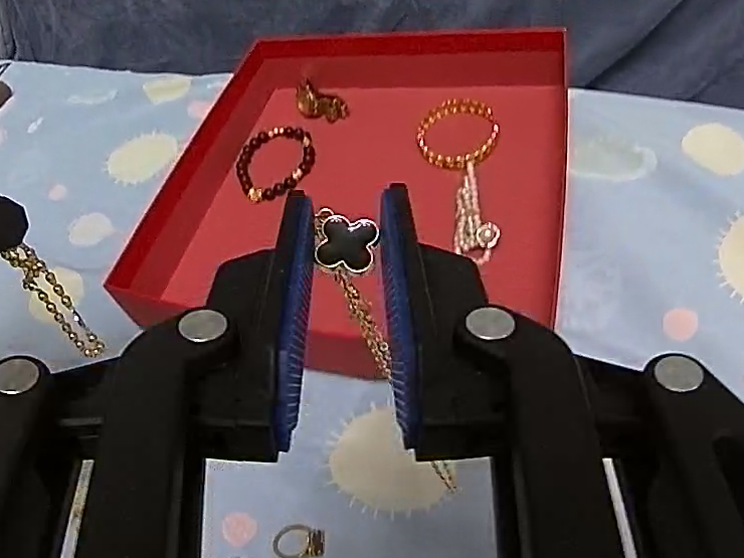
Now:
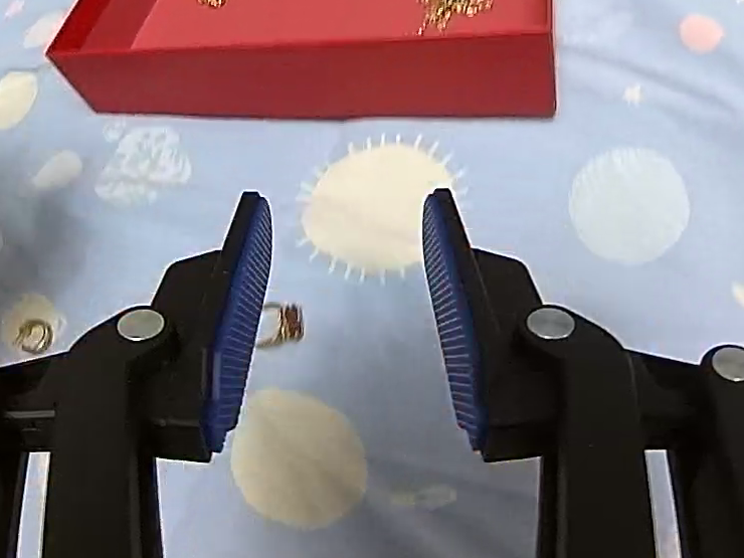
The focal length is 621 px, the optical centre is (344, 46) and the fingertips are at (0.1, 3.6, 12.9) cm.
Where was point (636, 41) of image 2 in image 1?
[624, 328]
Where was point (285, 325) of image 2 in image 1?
[311, 544]
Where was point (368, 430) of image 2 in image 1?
out of view
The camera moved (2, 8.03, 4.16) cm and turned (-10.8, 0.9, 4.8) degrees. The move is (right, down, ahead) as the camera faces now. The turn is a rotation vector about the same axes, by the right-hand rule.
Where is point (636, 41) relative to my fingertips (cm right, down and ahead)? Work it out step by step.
In image 1: (624, 328)
Lens distortion: too large to triangulate
Depth by eye ~ 25.0 cm
Right of the camera ~ 12.8 cm
Down from the camera ~ -0.2 cm
Offset = (right, down, depth) - fingertips = (12.8, -0.2, 25.0) - (0.1, 3.6, 12.9) = (12.7, -3.8, 12.1) cm
Is that point where the fingertips would close? no
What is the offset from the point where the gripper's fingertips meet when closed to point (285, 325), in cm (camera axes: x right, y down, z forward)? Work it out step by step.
In image 1: (311, 544)
Lens distortion: too large to triangulate
Depth by eye ~ 21.1 cm
Right of the camera ~ -2.2 cm
Down from the camera ~ 10.3 cm
Offset = (right, down, depth) - fingertips = (-2.2, 10.3, 21.1) - (0.1, 3.6, 12.9) = (-2.3, 6.7, 8.2) cm
Is that point where the fingertips would close? no
